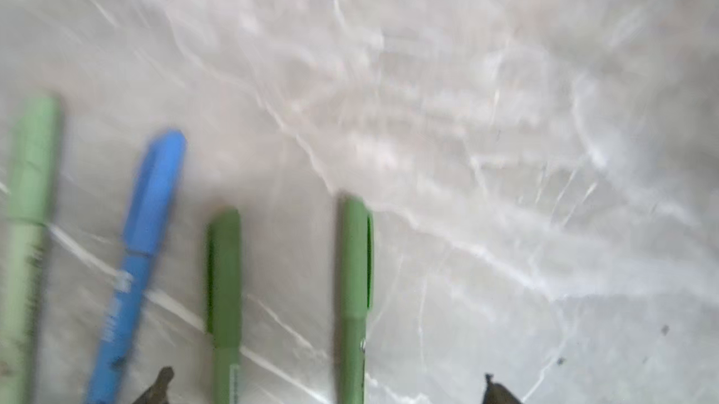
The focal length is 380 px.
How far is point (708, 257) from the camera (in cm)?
25.8
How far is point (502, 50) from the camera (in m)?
0.272
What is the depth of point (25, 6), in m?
0.200
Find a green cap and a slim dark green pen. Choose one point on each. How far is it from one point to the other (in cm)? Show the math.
Green cap: at (35, 136), depth ≈ 17.2 cm
Slim dark green pen: at (225, 229), depth ≈ 17.9 cm
Offset across the image ≈ 9.4 cm
Depth offset = 17.9 − 17.2 = 0.7 cm
Distance = √(offset across the image² + depth offset²) = √(9.4² + 0.7²) = 9.4 cm
